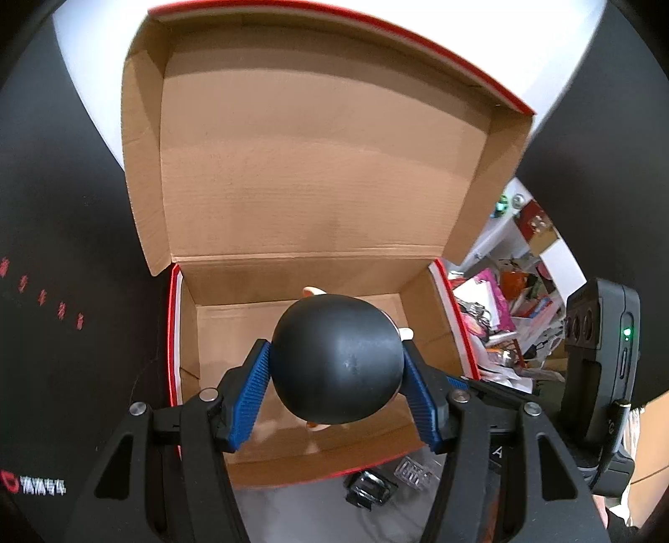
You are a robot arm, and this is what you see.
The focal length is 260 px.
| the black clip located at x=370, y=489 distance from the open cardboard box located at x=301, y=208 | 31.4 cm |
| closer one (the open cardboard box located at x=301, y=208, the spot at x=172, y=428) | The spot at x=172, y=428 |
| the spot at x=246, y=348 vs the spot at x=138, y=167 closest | The spot at x=138, y=167 |
